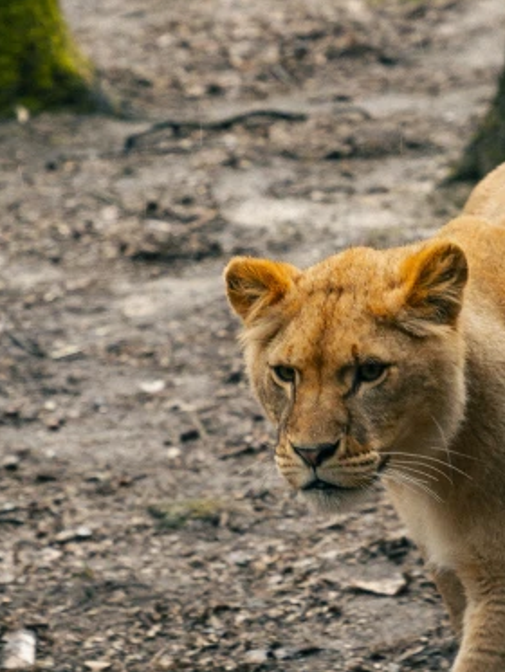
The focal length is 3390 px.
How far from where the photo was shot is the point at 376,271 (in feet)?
26.4

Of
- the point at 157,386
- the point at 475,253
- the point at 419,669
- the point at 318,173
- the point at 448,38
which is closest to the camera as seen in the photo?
the point at 475,253

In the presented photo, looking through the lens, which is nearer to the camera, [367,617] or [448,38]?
[367,617]

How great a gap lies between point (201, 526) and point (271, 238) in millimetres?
4451

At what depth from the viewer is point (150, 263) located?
55.5 ft

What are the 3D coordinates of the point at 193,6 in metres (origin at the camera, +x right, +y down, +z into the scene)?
(-0.42, -2.38, 24.44)

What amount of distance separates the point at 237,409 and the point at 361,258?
588cm

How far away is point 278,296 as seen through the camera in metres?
8.11

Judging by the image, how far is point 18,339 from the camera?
15539mm

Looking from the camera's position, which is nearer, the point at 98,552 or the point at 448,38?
the point at 98,552

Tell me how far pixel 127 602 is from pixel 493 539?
3537 mm

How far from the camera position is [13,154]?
1934cm

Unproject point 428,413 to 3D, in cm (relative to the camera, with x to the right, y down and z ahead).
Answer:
(40, 18, 779)

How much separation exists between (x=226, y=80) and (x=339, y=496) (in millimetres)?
14086

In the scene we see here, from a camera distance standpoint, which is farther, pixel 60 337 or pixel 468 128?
pixel 468 128

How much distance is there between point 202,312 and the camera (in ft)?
51.6

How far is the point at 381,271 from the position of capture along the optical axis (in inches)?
316

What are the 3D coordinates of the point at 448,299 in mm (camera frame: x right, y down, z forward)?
(450, -83, 7785)

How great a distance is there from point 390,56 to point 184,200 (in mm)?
4088

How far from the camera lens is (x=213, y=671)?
34.7ft

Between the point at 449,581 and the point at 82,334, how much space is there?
6850 millimetres

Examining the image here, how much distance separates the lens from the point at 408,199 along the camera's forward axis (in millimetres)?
17240

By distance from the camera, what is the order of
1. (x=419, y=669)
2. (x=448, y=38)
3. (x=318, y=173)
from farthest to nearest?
1. (x=448, y=38)
2. (x=318, y=173)
3. (x=419, y=669)
